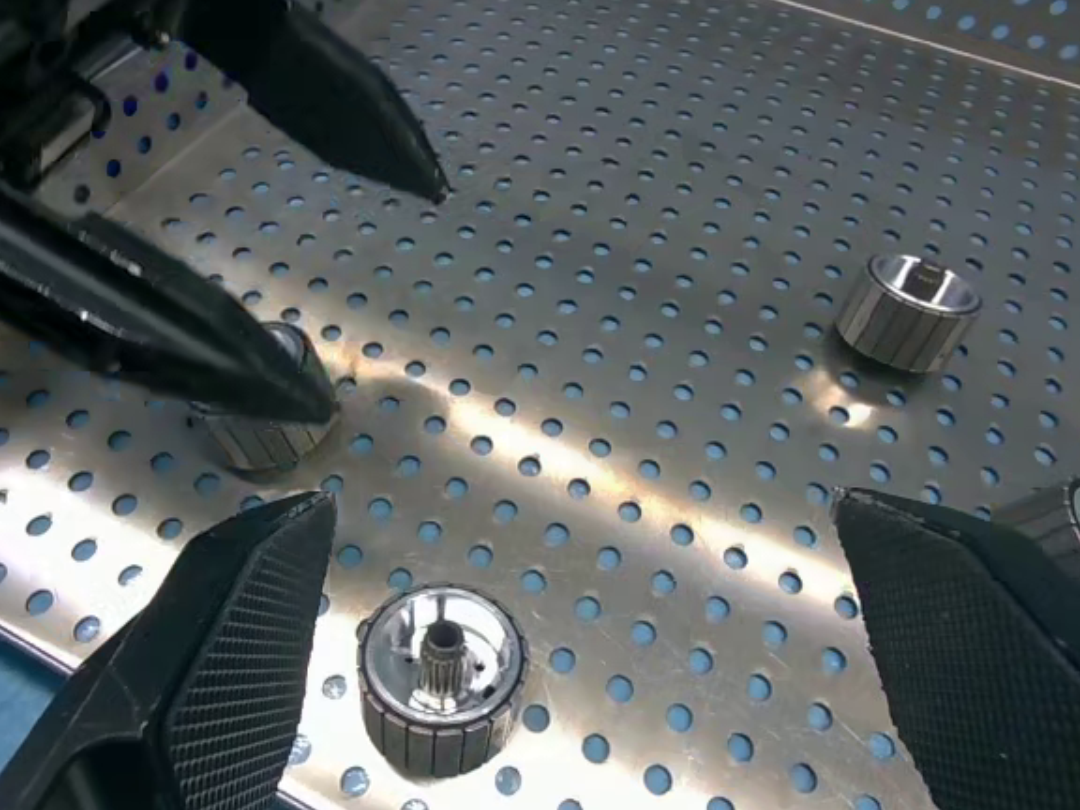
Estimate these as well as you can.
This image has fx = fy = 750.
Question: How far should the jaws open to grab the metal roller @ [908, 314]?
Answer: About 3.6 cm.

